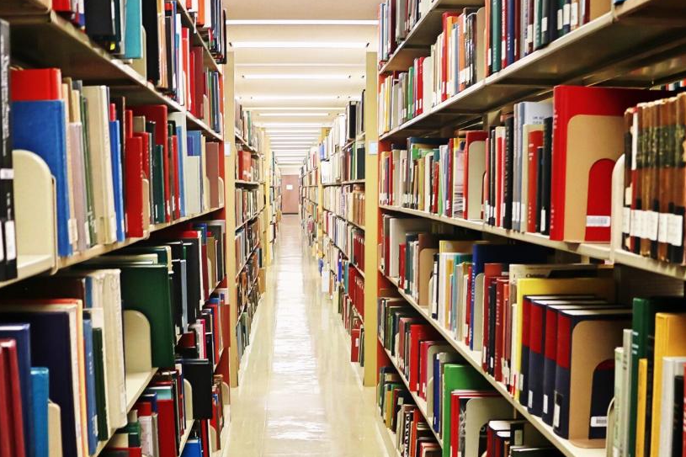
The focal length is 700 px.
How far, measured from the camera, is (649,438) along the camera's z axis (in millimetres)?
1220

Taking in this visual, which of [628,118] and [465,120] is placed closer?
[628,118]

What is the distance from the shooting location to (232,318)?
15.4 feet

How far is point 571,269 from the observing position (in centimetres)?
200

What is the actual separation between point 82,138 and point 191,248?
151cm

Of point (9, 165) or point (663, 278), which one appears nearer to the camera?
point (9, 165)

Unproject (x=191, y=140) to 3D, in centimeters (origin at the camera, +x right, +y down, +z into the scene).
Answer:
(-67, -39, 308)

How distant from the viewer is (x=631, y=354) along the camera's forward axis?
1.27m

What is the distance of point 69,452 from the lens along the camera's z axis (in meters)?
1.30

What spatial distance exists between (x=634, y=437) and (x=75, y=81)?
4.31 ft

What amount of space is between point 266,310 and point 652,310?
6.90 metres

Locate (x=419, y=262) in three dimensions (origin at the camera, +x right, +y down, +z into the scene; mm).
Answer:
(353, 155, 3273)

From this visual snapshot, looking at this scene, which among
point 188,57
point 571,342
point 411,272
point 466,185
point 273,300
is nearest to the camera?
point 571,342

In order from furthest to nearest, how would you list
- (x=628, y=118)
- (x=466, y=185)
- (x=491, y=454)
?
1. (x=466, y=185)
2. (x=491, y=454)
3. (x=628, y=118)

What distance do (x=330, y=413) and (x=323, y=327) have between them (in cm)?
249

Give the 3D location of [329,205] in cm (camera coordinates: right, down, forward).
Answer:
(-18, -30, 918)

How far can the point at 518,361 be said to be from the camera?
182cm

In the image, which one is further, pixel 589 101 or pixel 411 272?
pixel 411 272

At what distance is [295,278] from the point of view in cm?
1063

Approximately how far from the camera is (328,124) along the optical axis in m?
14.5

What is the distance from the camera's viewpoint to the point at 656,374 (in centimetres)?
119

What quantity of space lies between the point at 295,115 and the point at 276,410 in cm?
883

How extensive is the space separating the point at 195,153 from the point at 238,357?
240 cm
